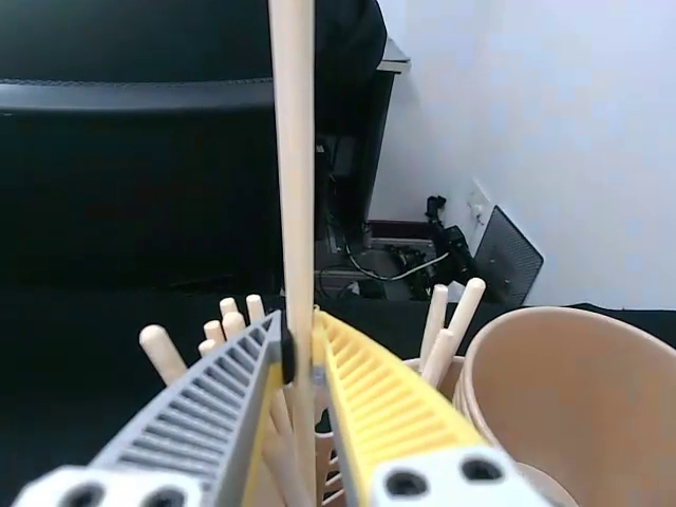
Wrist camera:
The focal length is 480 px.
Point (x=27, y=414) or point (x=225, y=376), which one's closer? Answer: Point (x=225, y=376)
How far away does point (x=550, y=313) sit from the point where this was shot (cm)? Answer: 18.3 cm
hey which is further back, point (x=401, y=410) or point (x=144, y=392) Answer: Point (x=144, y=392)
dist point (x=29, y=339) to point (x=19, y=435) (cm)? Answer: 7.9 cm
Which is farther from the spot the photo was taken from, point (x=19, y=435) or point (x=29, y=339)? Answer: Point (x=29, y=339)
